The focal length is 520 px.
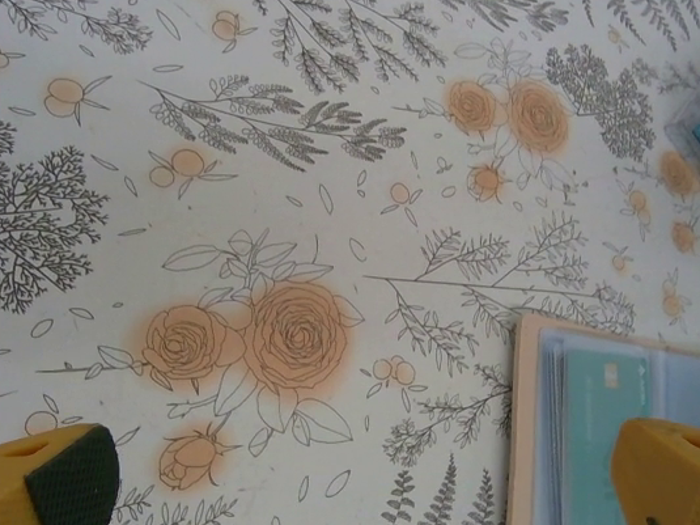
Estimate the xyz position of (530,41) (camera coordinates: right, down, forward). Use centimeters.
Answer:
(9.9, -12.1, 27.8)

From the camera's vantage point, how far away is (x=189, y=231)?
19.1cm

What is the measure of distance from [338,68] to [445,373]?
0.14 metres

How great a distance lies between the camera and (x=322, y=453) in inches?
7.69

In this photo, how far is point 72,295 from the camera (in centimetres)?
17.2

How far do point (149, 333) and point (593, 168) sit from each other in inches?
9.38

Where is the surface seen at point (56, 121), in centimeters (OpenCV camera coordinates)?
(-10.3, -5.0, 18.0)

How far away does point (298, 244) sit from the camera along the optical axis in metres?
0.21

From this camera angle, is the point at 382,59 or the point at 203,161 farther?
the point at 382,59

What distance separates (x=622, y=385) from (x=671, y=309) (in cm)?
7.1

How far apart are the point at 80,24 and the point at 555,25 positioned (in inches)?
9.56

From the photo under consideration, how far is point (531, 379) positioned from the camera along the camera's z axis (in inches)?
9.26

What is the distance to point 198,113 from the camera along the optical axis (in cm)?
20.0

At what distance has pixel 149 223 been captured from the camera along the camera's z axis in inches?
7.32

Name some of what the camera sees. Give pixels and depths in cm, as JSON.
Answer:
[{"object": "teal credit card", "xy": [599, 458], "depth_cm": 23.1}]

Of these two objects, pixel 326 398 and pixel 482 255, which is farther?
pixel 482 255

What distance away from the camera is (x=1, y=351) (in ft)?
0.53

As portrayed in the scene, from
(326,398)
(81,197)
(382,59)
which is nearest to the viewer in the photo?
(81,197)
